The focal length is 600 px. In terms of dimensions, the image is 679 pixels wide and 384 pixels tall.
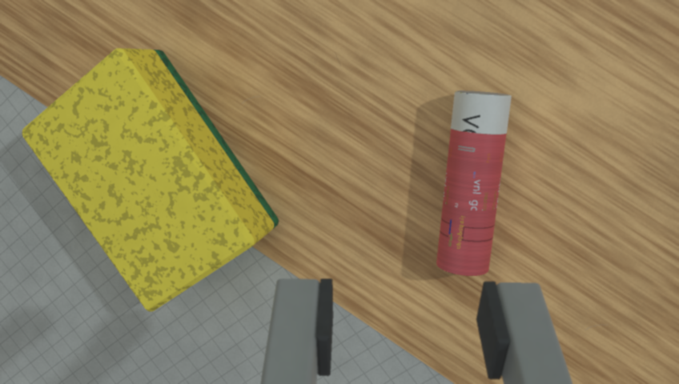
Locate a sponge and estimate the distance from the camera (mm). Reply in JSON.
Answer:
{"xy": [149, 174], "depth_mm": 238}

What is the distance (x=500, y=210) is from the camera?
245 millimetres

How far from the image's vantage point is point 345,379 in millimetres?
277

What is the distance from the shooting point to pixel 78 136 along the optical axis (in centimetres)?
24.1

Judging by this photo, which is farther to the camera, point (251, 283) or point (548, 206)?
point (251, 283)

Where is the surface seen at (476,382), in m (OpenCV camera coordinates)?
(0.060, 0.084, 0.263)

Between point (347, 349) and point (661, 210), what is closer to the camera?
point (661, 210)

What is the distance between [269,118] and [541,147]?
113 millimetres

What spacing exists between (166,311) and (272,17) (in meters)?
0.148

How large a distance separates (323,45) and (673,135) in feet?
0.457

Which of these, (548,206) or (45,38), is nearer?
(548,206)

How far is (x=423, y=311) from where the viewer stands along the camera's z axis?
0.856 ft

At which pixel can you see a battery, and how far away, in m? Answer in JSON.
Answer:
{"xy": [472, 182], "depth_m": 0.224}

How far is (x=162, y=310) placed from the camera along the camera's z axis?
290 mm

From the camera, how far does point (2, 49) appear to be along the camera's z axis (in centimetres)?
27.9

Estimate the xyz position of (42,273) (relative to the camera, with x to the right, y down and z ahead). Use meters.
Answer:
(-0.150, 0.041, 0.301)

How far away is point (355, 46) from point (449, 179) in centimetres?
6.7

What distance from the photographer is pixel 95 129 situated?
23.9cm

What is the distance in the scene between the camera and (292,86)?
0.252m
